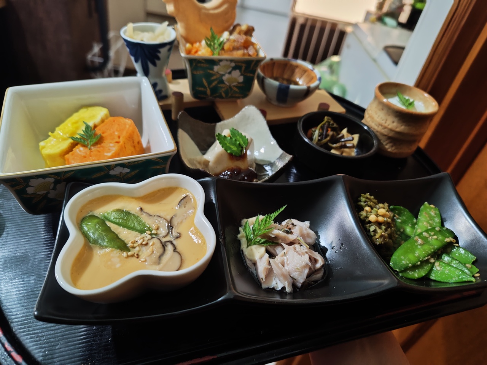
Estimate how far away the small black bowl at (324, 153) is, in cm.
32.9
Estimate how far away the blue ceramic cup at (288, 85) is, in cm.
37.6
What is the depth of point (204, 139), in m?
0.286
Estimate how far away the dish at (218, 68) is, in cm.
37.3
